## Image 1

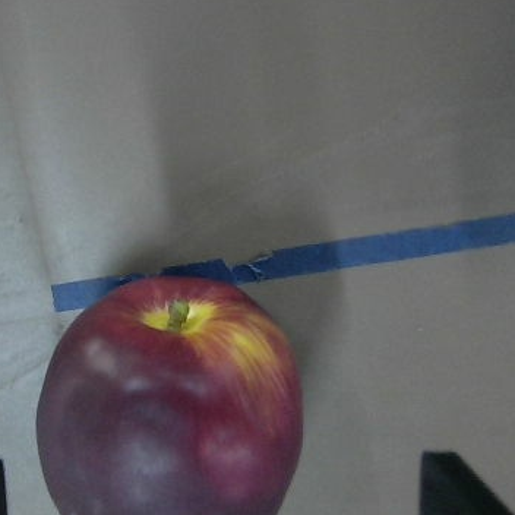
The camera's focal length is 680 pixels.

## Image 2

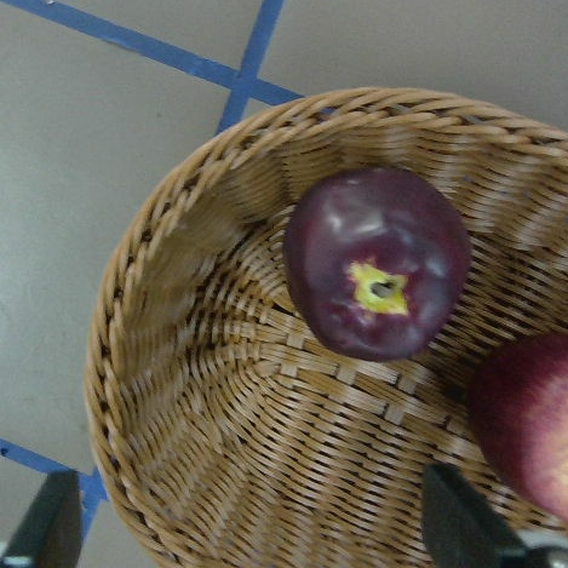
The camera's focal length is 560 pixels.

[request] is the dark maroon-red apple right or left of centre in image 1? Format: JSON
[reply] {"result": "left"}
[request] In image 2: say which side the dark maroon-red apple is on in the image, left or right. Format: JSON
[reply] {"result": "right"}
